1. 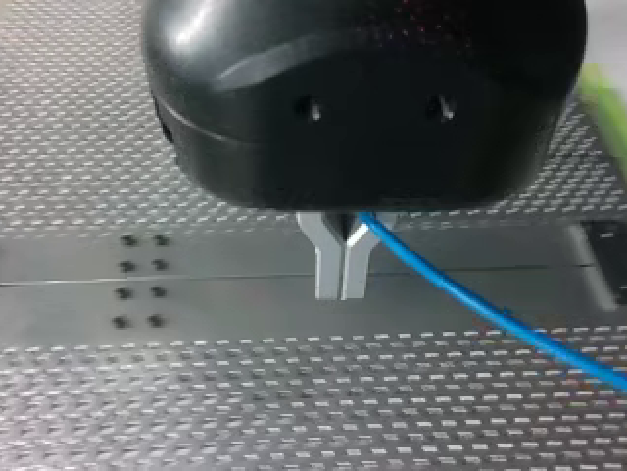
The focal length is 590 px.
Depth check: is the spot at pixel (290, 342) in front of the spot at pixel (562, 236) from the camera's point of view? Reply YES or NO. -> YES
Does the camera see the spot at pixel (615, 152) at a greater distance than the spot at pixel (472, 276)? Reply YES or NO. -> YES
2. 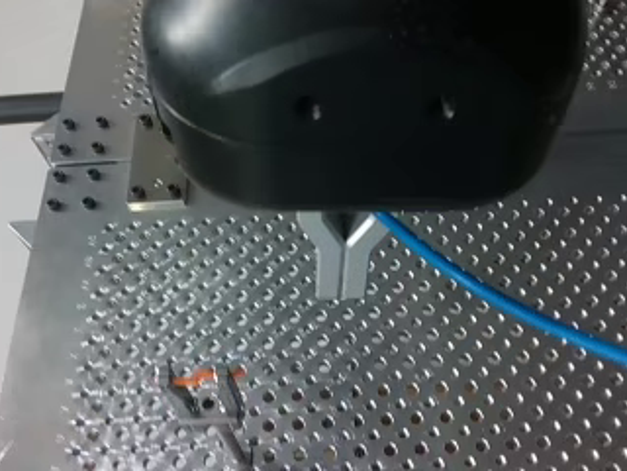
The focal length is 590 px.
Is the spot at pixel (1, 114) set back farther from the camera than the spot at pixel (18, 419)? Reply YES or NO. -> YES
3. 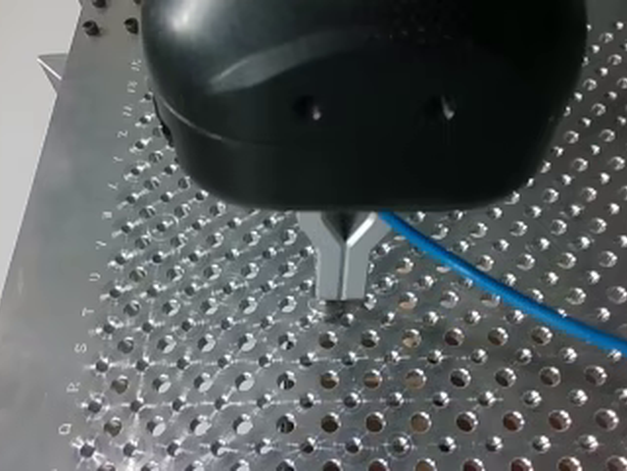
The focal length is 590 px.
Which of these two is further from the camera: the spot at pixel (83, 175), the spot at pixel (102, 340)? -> the spot at pixel (83, 175)
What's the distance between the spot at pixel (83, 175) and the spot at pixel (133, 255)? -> 6.9 cm
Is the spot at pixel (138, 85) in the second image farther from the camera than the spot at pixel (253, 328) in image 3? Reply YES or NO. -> YES
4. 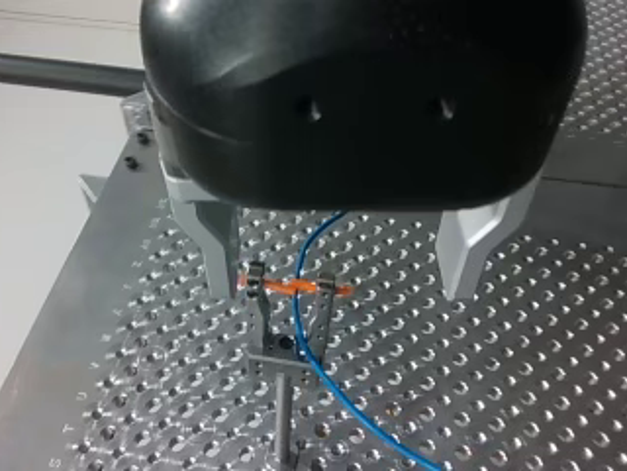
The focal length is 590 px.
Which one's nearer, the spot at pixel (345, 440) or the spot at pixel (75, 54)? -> the spot at pixel (345, 440)
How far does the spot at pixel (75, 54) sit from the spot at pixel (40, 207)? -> 58.5 cm
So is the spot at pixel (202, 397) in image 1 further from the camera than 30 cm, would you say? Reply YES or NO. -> YES
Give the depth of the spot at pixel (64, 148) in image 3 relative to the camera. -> 36.3 cm
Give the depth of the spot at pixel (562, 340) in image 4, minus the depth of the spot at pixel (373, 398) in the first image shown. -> -10.0 cm
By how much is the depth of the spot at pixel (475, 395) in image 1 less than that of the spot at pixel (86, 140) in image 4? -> 106.5 cm
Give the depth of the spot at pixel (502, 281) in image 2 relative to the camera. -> 45.6 cm
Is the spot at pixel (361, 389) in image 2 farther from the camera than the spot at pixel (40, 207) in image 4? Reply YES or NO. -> NO
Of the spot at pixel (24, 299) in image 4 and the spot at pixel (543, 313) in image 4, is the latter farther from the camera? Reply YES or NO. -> NO
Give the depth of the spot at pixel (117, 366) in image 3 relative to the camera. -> 28.7 cm
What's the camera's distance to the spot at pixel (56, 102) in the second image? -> 60.5 cm
